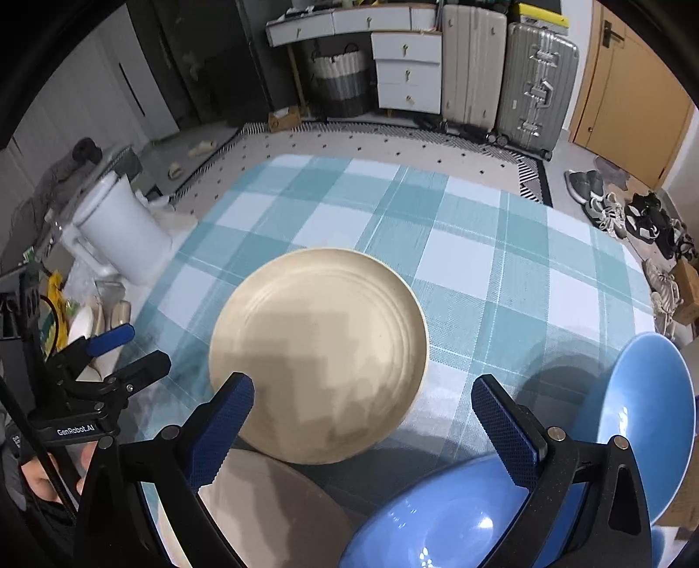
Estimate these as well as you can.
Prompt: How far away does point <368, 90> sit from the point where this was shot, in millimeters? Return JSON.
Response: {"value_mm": 1389}

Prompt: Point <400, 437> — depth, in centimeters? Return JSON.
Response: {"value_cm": 21.4}

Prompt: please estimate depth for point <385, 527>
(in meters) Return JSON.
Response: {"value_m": 0.115}

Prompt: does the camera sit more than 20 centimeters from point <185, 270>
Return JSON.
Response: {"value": true}

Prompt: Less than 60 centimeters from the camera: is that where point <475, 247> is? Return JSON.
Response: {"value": true}

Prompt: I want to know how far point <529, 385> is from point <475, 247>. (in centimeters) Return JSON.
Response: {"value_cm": 17.2}

